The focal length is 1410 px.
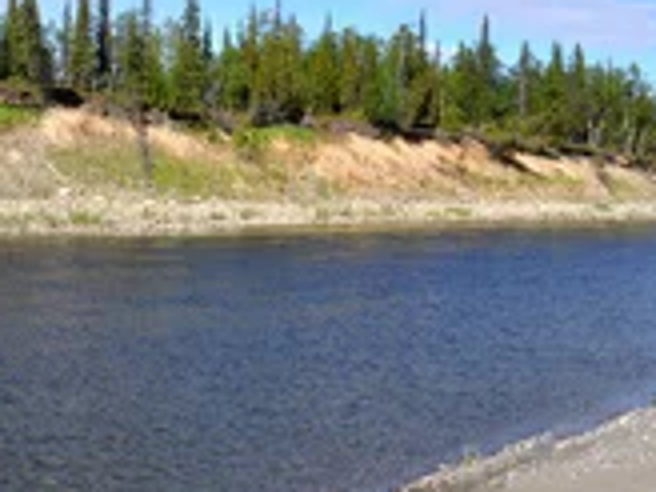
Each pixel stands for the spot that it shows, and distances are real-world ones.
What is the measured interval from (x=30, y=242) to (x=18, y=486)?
46.7 metres

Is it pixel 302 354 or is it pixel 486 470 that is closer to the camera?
pixel 486 470

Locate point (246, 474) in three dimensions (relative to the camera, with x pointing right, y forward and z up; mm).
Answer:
(-1029, 17406, -2802)

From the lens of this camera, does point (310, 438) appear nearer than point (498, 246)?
Yes

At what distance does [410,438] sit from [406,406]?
2.43 metres

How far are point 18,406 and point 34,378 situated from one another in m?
2.69

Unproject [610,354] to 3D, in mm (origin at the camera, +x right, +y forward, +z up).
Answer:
(5427, 28869, -2119)

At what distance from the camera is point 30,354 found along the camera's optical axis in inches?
1053

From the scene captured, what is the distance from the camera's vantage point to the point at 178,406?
21681 mm

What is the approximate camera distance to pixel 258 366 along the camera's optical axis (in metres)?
26.1

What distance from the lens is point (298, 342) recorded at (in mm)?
29633

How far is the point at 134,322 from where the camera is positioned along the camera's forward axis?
107 ft

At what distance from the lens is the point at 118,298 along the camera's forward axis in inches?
1493

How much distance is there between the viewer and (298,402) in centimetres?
2239

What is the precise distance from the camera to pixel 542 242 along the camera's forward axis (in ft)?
237

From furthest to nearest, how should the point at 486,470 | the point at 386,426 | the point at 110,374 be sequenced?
the point at 110,374, the point at 386,426, the point at 486,470

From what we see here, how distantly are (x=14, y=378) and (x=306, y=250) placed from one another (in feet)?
121

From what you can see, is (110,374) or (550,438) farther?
(110,374)

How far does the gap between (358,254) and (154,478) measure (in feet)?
137

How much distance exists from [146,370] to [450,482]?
9681 millimetres

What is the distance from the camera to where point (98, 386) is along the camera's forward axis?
23.2 m

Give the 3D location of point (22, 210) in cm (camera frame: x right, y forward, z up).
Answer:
(-1652, 7481, 194)

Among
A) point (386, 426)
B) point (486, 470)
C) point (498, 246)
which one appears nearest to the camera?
point (486, 470)
